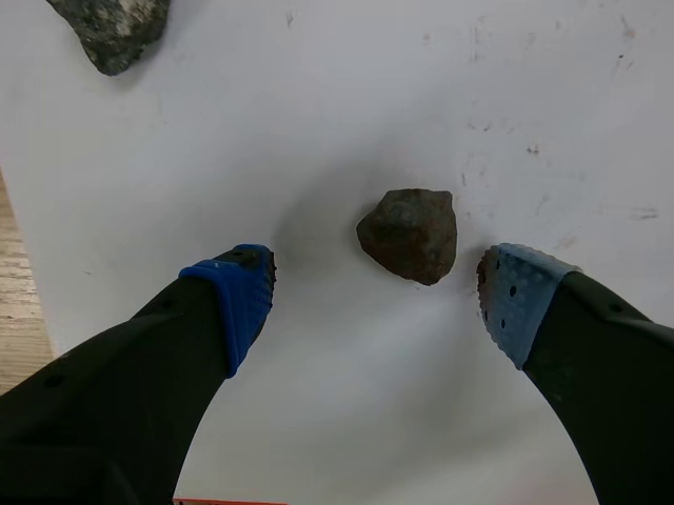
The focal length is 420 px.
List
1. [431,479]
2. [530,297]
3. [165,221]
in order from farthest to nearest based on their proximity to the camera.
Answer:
1. [431,479]
2. [165,221]
3. [530,297]

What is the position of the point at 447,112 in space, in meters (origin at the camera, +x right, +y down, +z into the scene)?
(0.026, -0.036, 0.101)

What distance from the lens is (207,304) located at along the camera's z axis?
9.3 cm

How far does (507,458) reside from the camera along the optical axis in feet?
0.496

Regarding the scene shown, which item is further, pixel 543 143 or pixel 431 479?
pixel 431 479

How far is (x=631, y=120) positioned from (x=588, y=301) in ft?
0.165

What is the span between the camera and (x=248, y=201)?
11.4 centimetres

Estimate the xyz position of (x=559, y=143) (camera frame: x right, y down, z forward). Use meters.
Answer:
(0.055, -0.029, 0.103)

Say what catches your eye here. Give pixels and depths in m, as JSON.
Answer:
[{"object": "white paper", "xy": [442, 95], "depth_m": 0.100}, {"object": "grey speckled mineral", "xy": [111, 25], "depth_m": 0.083}, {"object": "dark brown mineral", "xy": [410, 235], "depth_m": 0.099}]

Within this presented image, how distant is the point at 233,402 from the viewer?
0.146 meters

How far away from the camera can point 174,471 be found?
0.279 feet

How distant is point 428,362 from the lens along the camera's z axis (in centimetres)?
13.4

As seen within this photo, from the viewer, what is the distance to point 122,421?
0.230ft

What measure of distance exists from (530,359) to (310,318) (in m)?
0.063

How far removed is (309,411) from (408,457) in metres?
0.042

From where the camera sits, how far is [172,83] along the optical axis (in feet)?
0.335

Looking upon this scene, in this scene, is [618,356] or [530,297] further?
[530,297]
